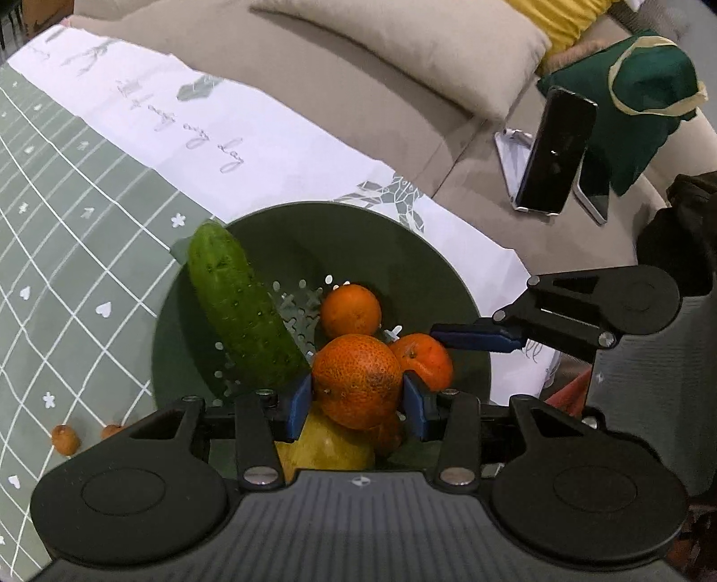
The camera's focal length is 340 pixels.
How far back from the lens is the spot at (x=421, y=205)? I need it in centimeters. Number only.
32.8
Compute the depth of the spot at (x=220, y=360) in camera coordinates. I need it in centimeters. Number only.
22.4
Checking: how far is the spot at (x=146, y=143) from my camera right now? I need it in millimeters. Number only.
269
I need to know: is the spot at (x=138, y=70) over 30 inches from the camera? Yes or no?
No
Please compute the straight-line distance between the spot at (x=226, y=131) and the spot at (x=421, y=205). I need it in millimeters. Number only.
218
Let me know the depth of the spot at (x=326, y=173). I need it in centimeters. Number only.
30.8
